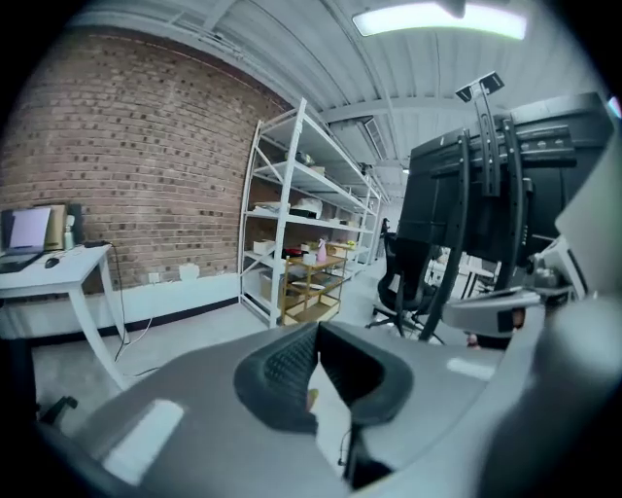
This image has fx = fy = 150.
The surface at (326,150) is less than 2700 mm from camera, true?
yes
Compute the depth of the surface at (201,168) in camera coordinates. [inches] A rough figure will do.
roughly 38 in
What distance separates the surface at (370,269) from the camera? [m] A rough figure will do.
roughly 3.78 m
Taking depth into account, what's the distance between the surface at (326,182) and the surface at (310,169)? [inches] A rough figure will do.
roughly 11 in
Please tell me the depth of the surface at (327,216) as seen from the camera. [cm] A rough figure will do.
roughly 269 cm
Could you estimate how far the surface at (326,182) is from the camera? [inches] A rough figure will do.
roughly 54 in
